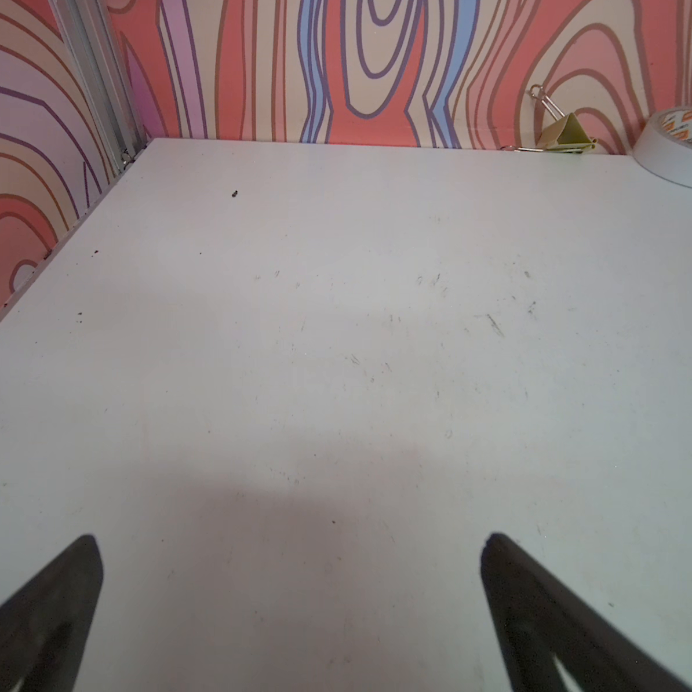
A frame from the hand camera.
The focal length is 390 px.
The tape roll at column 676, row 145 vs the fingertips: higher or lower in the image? Higher
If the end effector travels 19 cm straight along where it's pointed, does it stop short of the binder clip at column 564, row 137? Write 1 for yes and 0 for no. 1
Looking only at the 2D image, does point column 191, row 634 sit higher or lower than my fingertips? Lower
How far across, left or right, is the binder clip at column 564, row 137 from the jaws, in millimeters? Right by 249 mm
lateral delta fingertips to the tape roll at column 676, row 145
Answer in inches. Right by 11.7 in
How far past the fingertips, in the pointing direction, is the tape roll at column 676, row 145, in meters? 0.267 m
